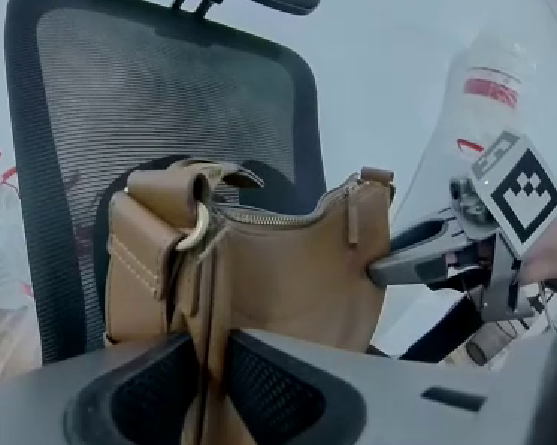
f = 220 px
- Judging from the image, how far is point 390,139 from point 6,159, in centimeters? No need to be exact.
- 123 cm
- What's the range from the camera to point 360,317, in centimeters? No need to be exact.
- 23 cm
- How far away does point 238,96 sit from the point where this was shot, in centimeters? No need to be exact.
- 32 cm
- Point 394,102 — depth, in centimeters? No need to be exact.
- 70 cm
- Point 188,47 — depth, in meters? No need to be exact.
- 0.28 m
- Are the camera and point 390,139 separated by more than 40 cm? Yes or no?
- yes
